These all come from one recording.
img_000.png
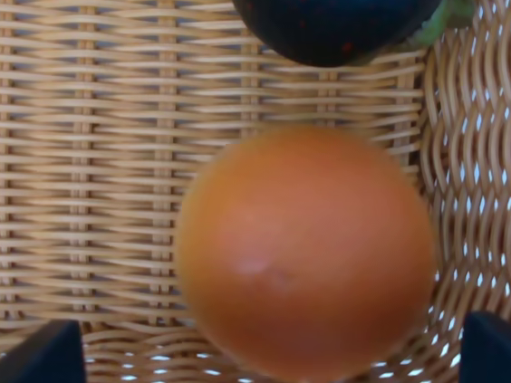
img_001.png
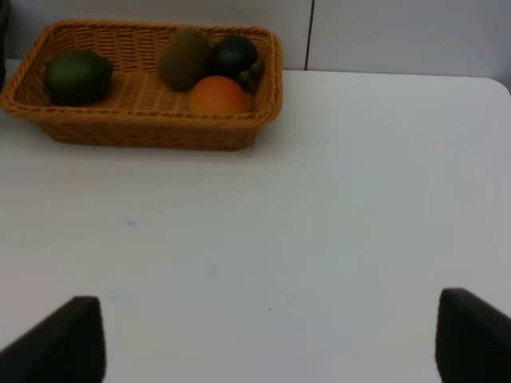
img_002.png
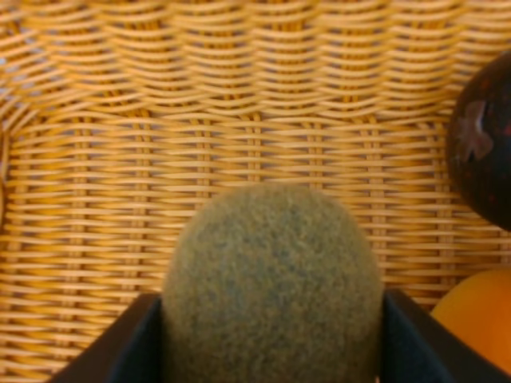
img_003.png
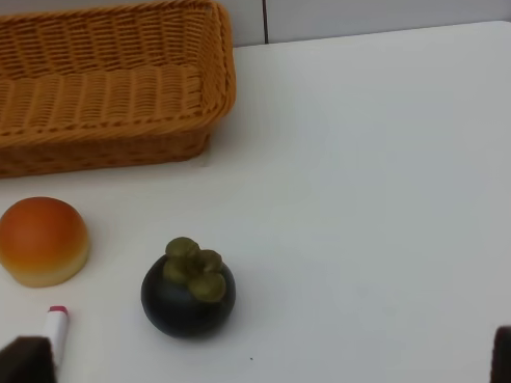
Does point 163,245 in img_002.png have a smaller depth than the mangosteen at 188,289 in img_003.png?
yes

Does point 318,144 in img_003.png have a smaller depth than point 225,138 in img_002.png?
no

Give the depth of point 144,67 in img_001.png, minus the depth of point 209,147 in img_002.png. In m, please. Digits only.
0.505

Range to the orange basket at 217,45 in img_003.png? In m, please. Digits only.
0.605

